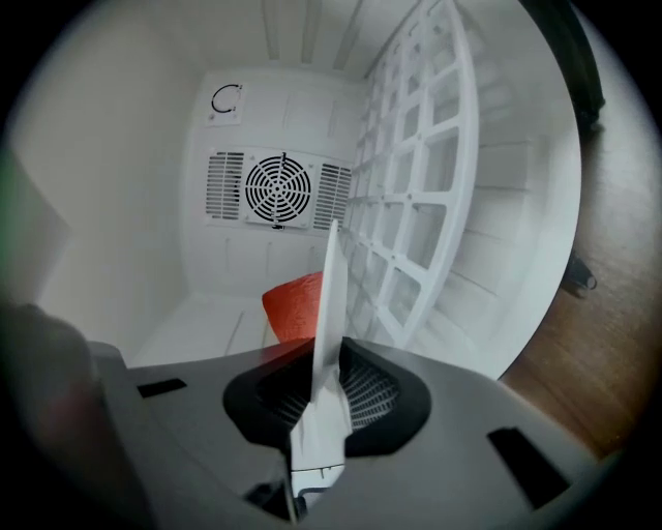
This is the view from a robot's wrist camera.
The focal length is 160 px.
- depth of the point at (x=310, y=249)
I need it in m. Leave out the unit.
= 0.224
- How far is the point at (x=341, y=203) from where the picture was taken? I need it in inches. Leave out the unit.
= 8.2
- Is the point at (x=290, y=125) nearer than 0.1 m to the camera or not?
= no
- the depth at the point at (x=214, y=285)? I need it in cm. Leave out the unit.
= 20.6
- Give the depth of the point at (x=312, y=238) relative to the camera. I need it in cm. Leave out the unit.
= 21.8
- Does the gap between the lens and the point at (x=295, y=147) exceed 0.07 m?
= yes
